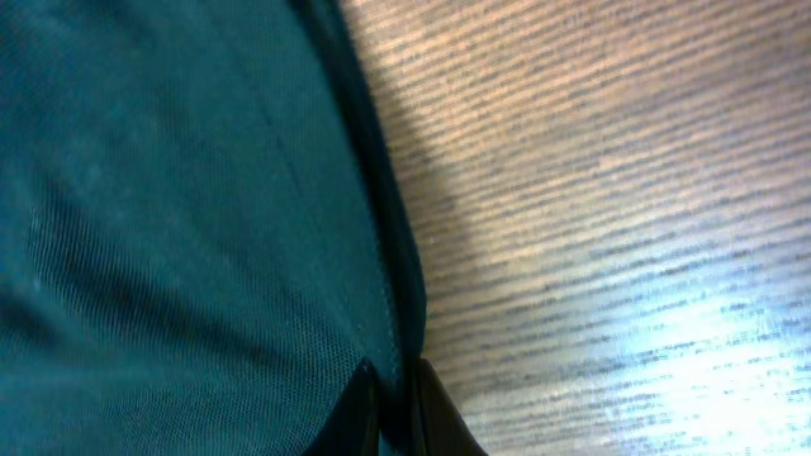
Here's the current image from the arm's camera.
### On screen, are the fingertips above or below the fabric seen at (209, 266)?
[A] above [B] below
B

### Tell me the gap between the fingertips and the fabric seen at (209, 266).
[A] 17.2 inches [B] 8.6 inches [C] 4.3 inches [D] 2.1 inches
D

